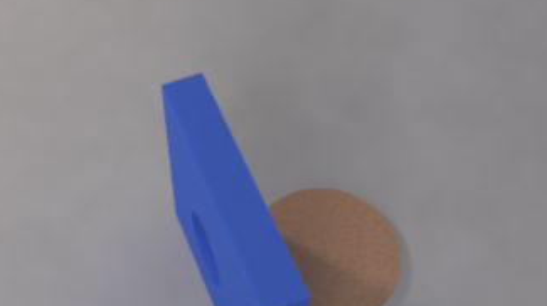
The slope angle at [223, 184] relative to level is 0°.
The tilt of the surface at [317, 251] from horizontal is 0°.
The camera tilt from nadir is 34°.
